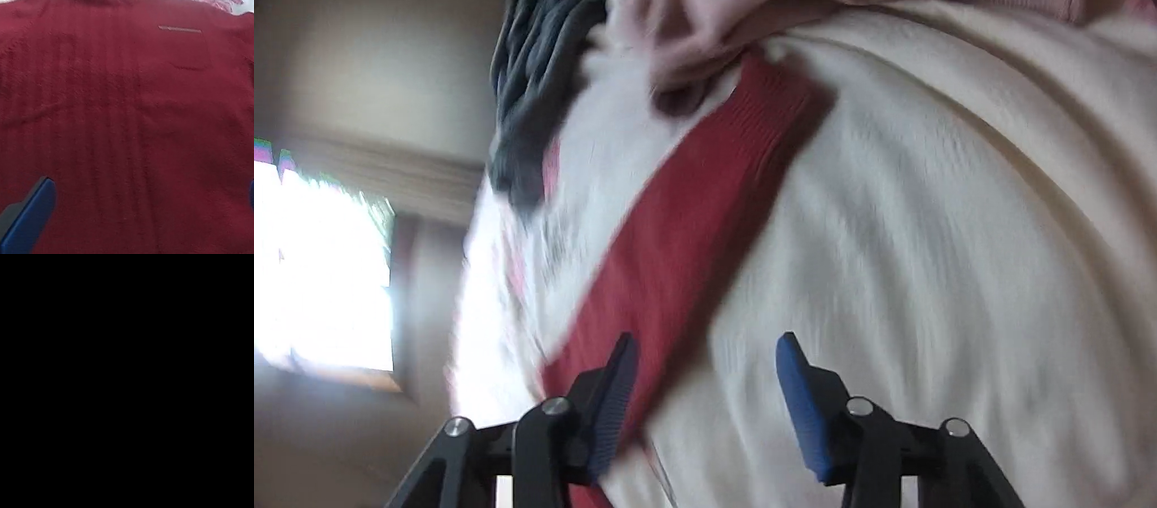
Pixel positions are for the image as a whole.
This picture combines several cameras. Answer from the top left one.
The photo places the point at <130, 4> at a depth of 42.9 centimeters.
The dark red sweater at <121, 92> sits 34.2 centimeters from the camera.
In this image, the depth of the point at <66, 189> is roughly 28.0 centimeters.
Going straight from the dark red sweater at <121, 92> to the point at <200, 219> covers 20.6 centimeters.
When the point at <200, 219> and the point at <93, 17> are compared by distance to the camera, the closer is the point at <200, 219>.
